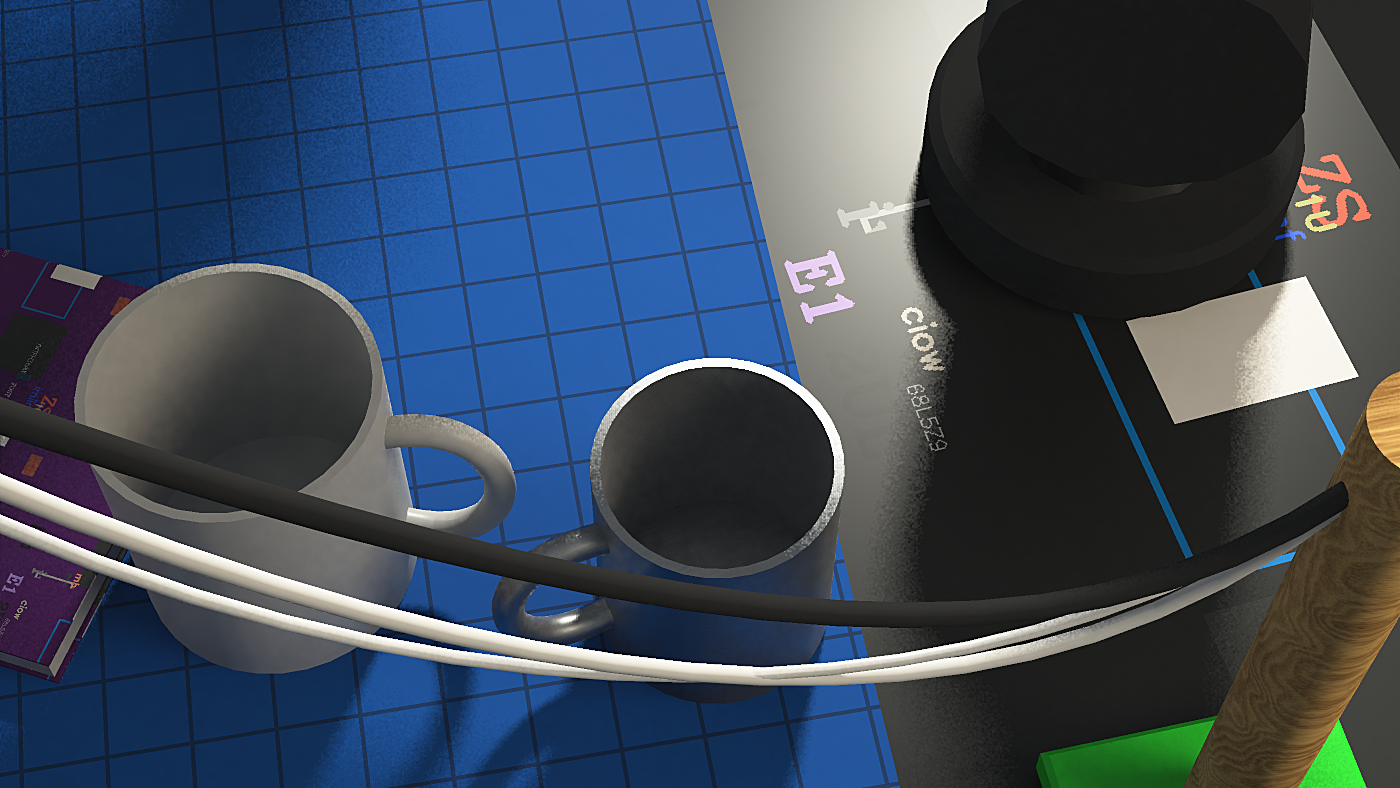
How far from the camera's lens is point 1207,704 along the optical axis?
2.363ft

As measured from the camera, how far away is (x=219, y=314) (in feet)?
2.30

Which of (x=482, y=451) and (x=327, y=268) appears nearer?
(x=482, y=451)

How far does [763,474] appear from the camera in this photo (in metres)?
0.73

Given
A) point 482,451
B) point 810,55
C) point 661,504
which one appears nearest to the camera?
point 482,451

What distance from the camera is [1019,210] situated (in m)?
0.78

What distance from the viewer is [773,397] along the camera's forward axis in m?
0.69

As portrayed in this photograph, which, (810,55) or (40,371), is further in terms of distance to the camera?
(810,55)

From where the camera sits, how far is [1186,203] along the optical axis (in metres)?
0.78

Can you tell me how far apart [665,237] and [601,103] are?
6.7 cm

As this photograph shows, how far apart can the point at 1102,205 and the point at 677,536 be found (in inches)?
7.42

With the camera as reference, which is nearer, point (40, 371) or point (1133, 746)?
point (1133, 746)

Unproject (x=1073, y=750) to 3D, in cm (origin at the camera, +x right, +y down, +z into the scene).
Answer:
(11.5, 11.0, 69.5)

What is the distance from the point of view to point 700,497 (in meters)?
0.75

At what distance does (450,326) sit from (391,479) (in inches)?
4.59

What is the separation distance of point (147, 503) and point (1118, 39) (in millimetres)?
322

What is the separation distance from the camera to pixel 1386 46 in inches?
80.52

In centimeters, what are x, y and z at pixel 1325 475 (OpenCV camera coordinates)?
(21.2, 2.8, 76.5)

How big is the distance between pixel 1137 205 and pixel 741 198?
144 millimetres

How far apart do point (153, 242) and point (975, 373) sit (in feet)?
0.98

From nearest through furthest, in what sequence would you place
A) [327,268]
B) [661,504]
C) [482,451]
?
[482,451], [661,504], [327,268]

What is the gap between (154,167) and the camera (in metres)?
0.83

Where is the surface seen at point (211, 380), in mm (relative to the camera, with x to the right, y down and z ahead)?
(-158, -4, 729)
